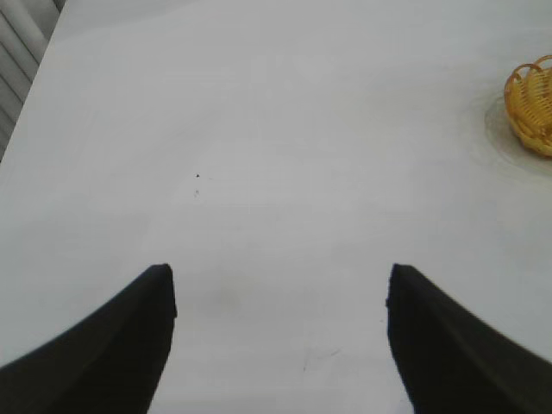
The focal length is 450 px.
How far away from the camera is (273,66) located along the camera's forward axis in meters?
0.530

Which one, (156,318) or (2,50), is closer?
(156,318)

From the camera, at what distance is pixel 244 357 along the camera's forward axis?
13.33 inches

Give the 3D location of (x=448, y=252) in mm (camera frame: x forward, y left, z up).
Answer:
(382, -143, -48)

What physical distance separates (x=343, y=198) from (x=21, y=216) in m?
0.302

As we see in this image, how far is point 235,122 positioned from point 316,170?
0.108 meters

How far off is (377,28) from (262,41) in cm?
14.6

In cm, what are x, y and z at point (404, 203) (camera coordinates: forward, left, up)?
(41.3, -11.3, -0.7)

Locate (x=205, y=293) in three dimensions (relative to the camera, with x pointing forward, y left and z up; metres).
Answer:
(0.369, 0.063, -0.081)

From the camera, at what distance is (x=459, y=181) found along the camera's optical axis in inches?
16.74

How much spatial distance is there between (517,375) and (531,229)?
36.6 centimetres

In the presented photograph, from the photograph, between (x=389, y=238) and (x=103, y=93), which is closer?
(x=389, y=238)

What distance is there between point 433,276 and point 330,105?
0.217 m

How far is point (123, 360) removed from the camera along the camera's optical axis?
75mm

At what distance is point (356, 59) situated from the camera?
53.3cm

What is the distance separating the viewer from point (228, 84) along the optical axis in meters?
0.515

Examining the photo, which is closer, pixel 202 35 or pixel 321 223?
pixel 321 223

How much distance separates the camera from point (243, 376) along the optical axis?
1.085 ft

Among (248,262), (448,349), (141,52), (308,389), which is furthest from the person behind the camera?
(141,52)

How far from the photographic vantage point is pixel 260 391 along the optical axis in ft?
1.066

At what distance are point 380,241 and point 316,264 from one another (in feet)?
0.200

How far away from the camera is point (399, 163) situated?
0.440 m

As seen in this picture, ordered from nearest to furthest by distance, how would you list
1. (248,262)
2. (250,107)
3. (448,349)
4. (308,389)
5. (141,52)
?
(448,349), (308,389), (248,262), (250,107), (141,52)
